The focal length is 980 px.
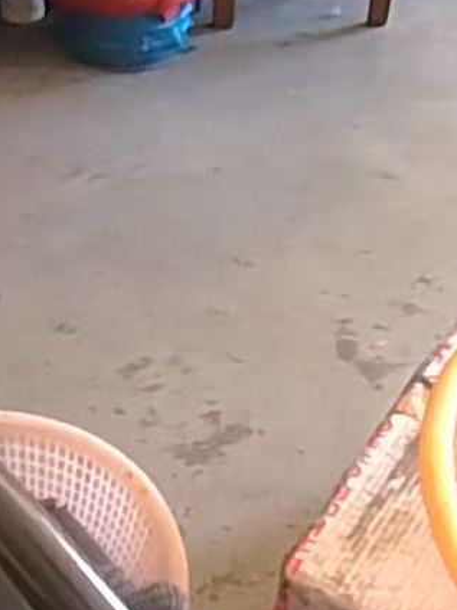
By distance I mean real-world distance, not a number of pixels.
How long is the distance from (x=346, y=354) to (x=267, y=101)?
0.567 metres

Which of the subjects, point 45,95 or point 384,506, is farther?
point 45,95

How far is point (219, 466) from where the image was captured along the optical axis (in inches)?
43.63

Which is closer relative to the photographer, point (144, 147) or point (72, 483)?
point (72, 483)

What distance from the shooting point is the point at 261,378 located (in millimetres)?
1204

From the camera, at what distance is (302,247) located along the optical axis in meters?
1.374

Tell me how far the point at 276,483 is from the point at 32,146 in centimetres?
73.5

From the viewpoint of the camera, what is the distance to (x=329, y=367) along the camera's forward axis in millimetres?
1210

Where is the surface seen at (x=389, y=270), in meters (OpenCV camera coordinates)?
(0.218, -0.046, 1.359)

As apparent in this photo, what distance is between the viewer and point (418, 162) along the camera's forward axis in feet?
4.972

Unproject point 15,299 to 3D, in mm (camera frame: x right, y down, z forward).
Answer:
(-283, -7, 1294)

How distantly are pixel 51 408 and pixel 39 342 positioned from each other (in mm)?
114

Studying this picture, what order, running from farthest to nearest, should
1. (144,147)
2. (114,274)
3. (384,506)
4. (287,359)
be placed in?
(144,147)
(114,274)
(287,359)
(384,506)

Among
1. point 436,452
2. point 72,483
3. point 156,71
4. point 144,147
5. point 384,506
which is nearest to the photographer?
point 436,452

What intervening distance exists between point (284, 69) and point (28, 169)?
500 millimetres

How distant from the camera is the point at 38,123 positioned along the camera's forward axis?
159.4cm

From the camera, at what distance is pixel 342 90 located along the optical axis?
66.82 inches

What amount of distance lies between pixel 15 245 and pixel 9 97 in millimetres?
371

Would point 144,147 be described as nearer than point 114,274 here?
No

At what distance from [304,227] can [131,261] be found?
0.249 metres

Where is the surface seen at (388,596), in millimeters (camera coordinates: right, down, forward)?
(109, 199, 668)

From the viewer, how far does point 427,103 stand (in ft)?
5.499

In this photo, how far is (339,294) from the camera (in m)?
1.288
